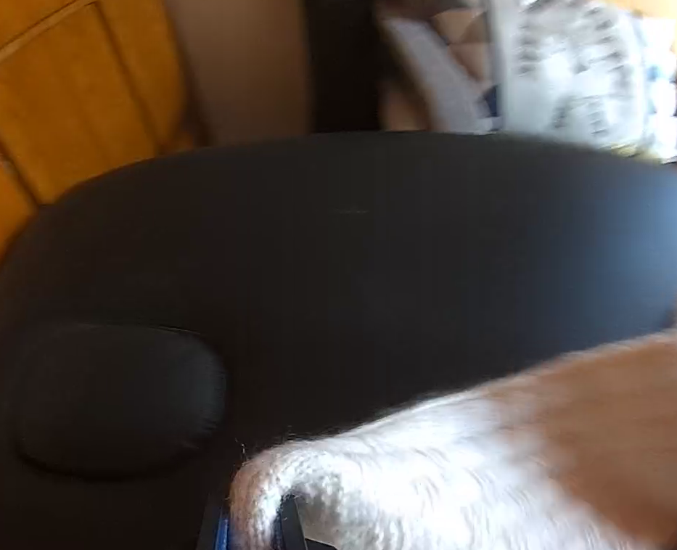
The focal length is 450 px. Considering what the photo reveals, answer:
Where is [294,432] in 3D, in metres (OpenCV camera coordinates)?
(-0.024, 0.089, 0.242)

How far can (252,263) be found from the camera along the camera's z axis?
13.15 inches

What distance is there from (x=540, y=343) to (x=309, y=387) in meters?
0.154

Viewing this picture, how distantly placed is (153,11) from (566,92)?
0.912m

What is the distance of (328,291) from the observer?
310 mm

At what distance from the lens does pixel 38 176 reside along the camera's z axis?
1.703 ft

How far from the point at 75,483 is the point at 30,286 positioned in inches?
8.66

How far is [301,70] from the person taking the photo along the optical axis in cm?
117.3

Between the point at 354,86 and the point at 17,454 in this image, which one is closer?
the point at 17,454

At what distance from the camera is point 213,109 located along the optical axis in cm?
128.3

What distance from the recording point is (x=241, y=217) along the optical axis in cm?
37.2

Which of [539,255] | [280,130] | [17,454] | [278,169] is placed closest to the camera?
[17,454]

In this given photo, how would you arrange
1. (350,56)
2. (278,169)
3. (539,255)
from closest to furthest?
1. (539,255)
2. (278,169)
3. (350,56)

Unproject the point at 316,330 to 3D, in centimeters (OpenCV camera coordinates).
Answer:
(-1.5, 3.6, 28.9)

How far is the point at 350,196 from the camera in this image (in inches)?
14.83

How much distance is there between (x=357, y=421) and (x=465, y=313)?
10.5cm

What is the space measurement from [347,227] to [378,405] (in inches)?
5.95

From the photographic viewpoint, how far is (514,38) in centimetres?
67.6

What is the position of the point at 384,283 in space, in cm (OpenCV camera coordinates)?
(3.2, 0.5, 31.1)

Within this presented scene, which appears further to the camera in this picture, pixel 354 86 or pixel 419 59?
pixel 354 86

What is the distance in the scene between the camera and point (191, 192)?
0.406 meters

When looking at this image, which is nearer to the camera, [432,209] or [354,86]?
[432,209]

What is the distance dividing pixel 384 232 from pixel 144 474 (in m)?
0.242
